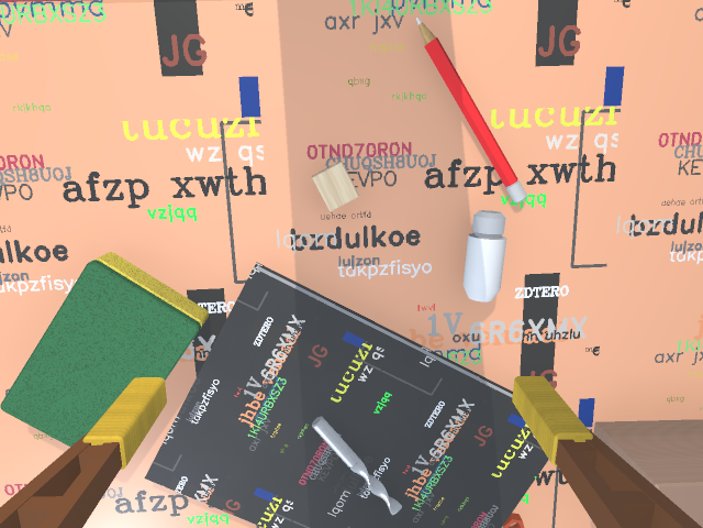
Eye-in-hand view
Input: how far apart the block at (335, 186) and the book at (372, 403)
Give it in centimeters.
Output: The distance is about 13.0 cm.
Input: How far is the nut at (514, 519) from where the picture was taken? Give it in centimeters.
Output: Roughly 33.1 cm.
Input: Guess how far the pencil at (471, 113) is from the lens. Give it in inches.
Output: About 10.6 in.
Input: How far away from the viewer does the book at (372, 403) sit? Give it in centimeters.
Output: Estimated at 29.7 cm.
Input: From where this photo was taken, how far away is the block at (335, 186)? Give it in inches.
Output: 10.7 in from the camera.
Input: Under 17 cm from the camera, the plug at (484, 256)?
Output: Nope.
